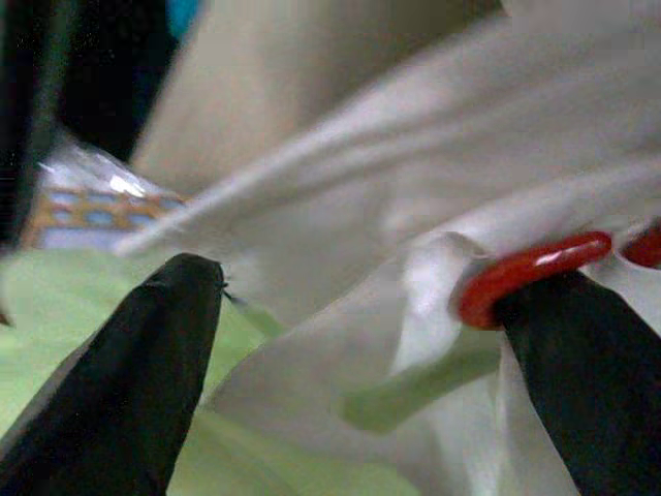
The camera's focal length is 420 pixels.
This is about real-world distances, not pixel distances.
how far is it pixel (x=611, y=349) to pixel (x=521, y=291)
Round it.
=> 2 cm
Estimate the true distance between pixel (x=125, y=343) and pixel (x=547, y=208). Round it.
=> 7 cm
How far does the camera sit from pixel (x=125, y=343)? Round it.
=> 6 cm
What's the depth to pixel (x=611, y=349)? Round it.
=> 6 cm
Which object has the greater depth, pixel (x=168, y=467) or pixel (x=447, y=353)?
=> pixel (x=447, y=353)
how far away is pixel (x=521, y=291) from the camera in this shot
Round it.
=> 8 cm
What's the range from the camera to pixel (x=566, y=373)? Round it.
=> 7 cm
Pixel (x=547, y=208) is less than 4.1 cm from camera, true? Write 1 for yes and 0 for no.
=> 0
